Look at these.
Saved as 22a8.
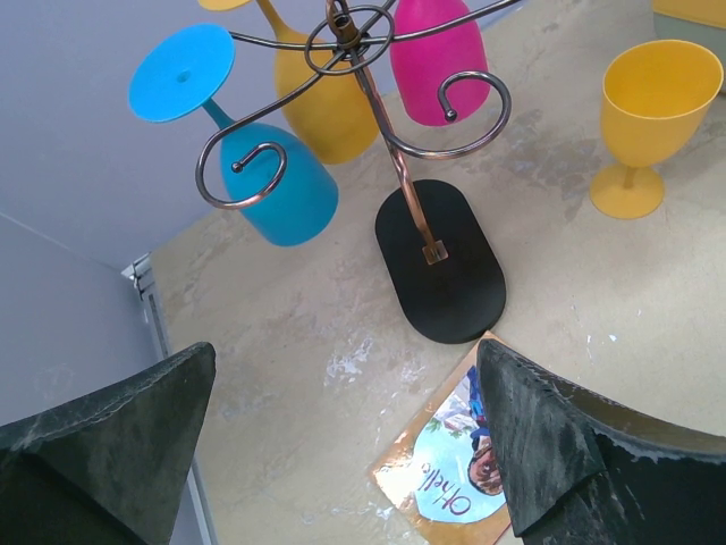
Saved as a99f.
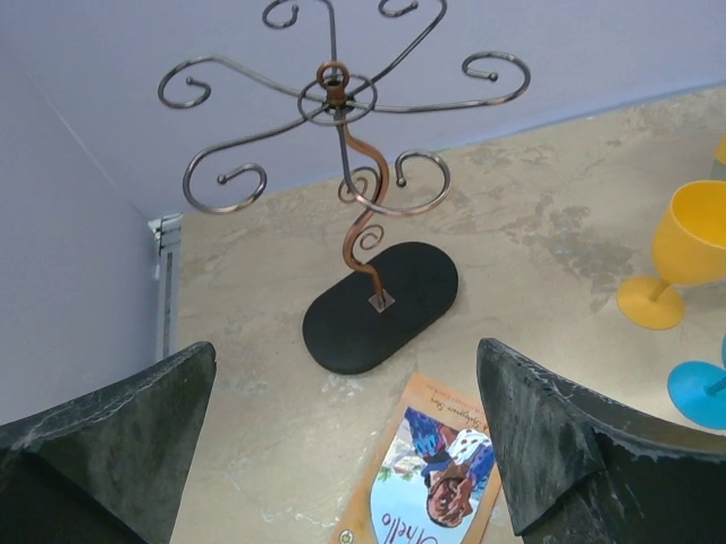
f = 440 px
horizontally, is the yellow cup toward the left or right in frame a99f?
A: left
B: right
B
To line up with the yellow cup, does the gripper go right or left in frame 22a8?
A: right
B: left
A
